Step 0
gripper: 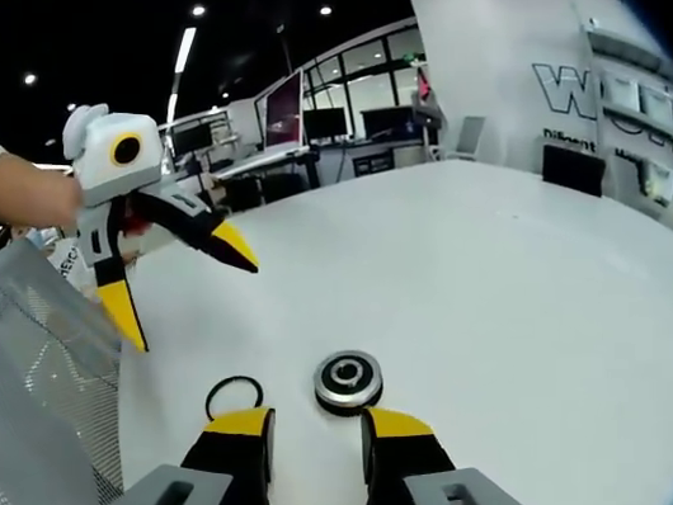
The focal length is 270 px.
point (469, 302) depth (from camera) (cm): 22.3
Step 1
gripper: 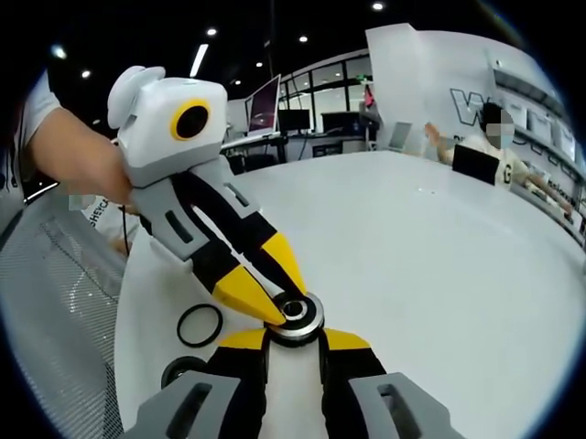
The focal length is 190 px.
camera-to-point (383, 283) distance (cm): 16.3
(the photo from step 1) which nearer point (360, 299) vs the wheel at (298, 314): wheel at (298, 314)
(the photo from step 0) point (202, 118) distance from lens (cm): 377.8
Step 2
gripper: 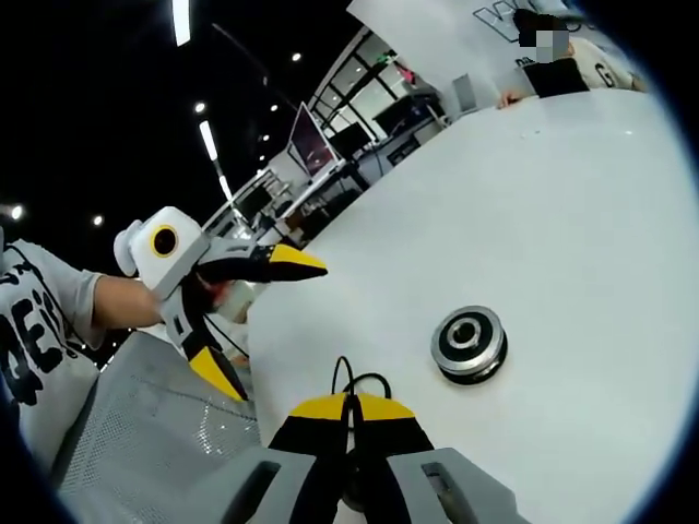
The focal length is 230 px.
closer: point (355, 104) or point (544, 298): point (544, 298)
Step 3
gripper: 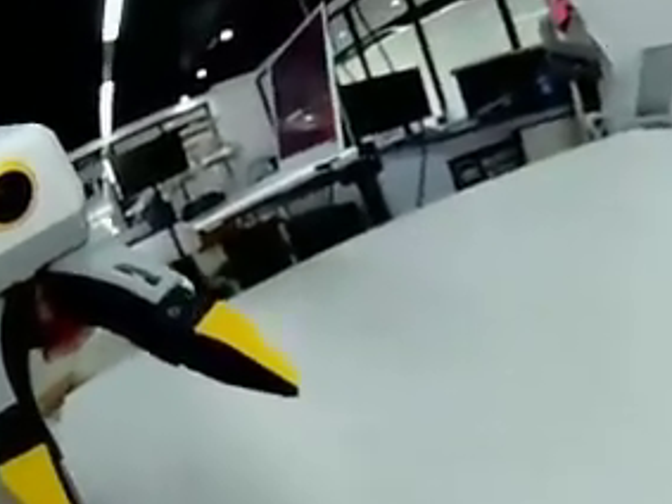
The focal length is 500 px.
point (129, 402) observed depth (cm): 41.3
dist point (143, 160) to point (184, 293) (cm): 319.2
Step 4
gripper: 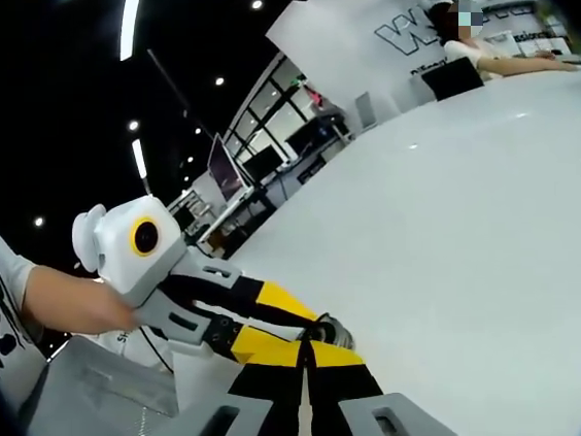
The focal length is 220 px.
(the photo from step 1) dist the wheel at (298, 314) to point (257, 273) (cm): 7.9
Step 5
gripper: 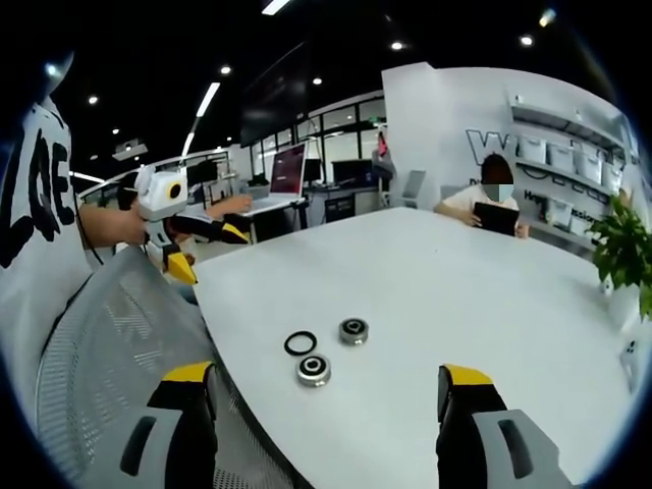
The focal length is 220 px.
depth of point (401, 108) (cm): 189.5
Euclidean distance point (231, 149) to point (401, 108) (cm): 360.4
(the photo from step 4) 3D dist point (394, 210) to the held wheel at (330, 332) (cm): 17.5
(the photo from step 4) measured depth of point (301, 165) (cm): 199.4
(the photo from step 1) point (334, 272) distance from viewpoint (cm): 18.4
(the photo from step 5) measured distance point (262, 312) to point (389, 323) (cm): 21.5
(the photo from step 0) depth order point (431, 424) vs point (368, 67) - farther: point (368, 67)
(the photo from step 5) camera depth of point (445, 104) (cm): 154.8
